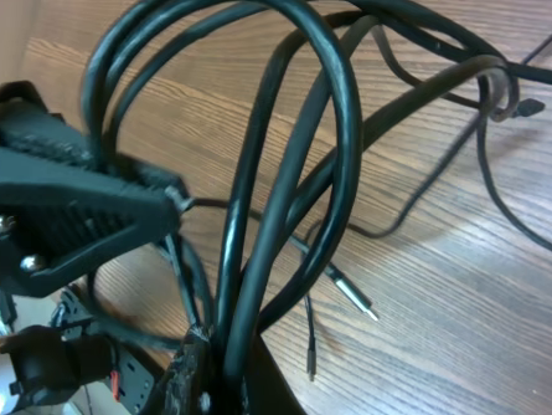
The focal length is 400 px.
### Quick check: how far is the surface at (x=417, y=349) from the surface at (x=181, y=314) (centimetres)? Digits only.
29.2

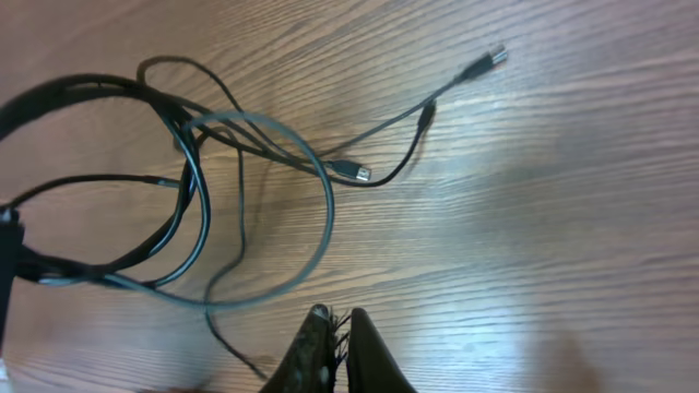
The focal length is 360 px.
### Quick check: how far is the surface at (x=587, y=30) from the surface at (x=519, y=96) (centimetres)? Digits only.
7.1

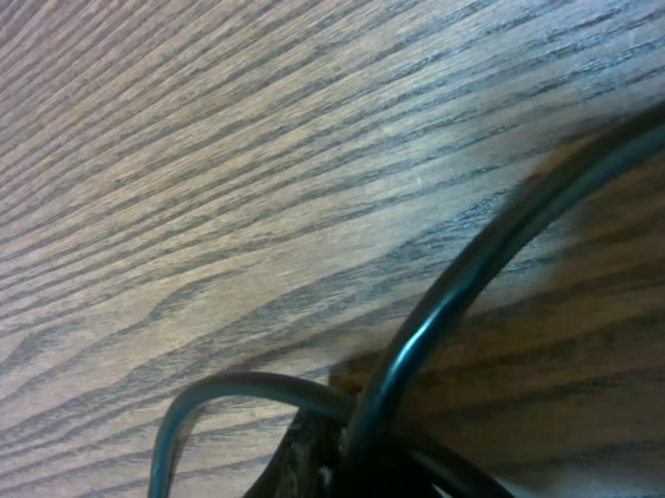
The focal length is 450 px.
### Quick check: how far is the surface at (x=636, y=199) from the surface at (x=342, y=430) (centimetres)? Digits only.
6.1

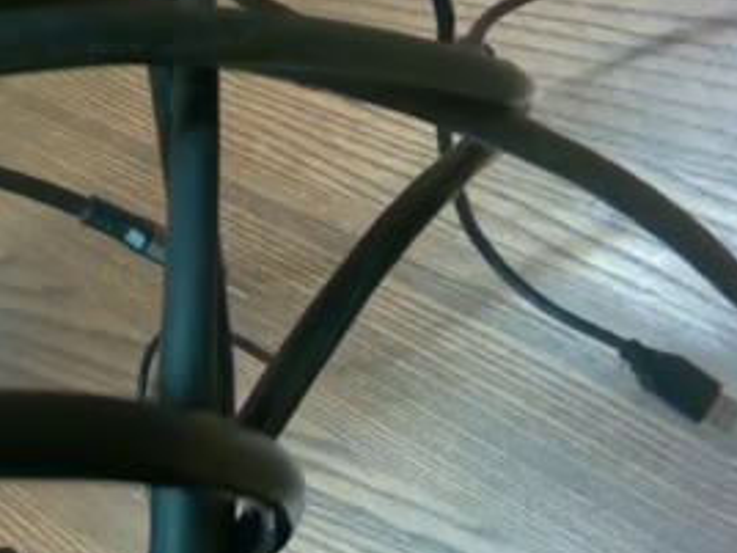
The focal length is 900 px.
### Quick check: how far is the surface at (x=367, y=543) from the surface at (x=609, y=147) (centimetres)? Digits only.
19.9

